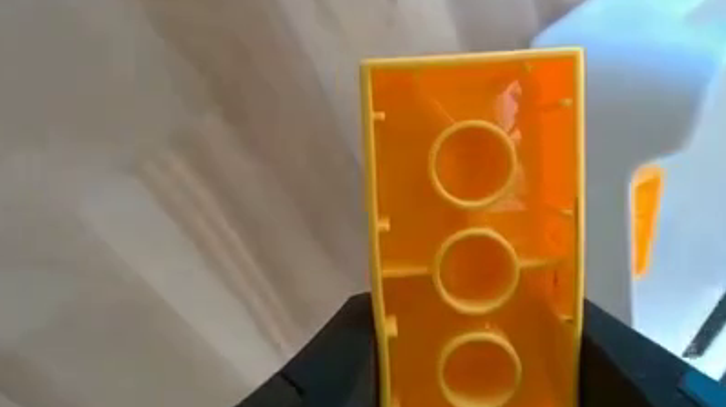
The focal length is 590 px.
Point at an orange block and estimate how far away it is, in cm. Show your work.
Position in the image: (475, 258)
Edges: (371, 272), (584, 261)
Span in the image = √((584 - 371)² + (272 - 261)²) = 213 px
Real span ≈ 3.1 cm
Distance = focal length × real span / span in the image = 590 × 3.1 / 213 = 8.6 cm
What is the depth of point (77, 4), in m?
0.137
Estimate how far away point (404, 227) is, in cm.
8.9
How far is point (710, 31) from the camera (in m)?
0.210
